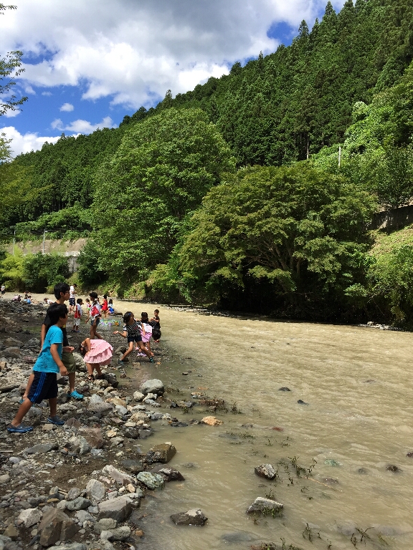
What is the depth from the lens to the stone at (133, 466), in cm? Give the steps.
Edges: (121, 462), (144, 469)
Physical span across the view ≈ 31.2 cm
Apparent span = √((144 - 121)² + (469 - 462)²) = 24 px
Focal length ≈ 390 px
Depth = focal length × physical span / apparent span = 390 × 31.2 / 24 = 507.0 cm
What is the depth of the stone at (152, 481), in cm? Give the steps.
Edges: (136, 477), (164, 484)
Physical span across the view ≈ 34.5 cm
Apparent span = √((164 - 136)² + (484 - 477)²) = 29 px
Depth = focal length × physical span / apparent span = 390 × 34.5 / 29 = 464.0 cm
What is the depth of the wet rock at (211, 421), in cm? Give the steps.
Edges: (201, 419), (221, 423)
Physical span across the view ≈ 36.6 cm
Apparent span = √((221 - 201)² + (423 - 419)²) = 20 px
Depth = focal length × physical span / apparent span = 390 × 36.6 / 20 = 713.7 cm
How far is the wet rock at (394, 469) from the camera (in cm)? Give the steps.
Edges: (386, 466), (401, 471)
Physical span across the view ≈ 21.9 cm
Apparent span = √((401 - 386)² + (471 - 466)²) = 16 px
Depth = focal length × physical span / apparent span = 390 × 21.9 / 16 = 533.8 cm
